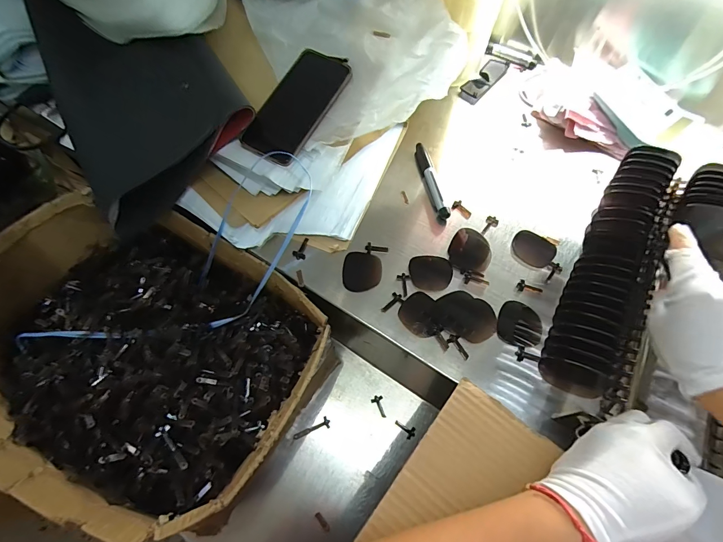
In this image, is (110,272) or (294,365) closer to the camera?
(294,365)

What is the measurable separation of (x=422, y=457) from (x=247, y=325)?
26.0 cm

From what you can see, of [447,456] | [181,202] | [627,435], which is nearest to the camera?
[627,435]

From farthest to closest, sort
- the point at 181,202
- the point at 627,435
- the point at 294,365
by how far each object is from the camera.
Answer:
1. the point at 181,202
2. the point at 294,365
3. the point at 627,435

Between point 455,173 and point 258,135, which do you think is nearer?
point 258,135

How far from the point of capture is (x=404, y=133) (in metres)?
0.569

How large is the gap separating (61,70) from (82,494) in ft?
1.940

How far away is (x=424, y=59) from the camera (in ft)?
1.525

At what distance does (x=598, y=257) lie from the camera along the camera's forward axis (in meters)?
0.364

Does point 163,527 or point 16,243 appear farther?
point 16,243

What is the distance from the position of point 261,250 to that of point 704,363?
44.9 centimetres

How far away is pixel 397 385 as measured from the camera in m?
0.517

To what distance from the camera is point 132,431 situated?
0.390 m

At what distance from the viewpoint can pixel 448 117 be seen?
59.1 centimetres

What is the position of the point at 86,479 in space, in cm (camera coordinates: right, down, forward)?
(-29.1, 22.1, 38.1)

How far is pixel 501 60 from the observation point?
657 millimetres

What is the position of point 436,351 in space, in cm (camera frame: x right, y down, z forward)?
(8.3, 8.9, 40.0)

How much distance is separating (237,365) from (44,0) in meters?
0.692

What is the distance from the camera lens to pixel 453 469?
1.017ft

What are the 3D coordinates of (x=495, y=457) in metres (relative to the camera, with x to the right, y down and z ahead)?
(0.117, 0.163, 0.314)

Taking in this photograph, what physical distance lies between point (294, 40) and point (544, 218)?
0.417 m

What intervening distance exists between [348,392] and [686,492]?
360mm

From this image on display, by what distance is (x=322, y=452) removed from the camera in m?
0.476
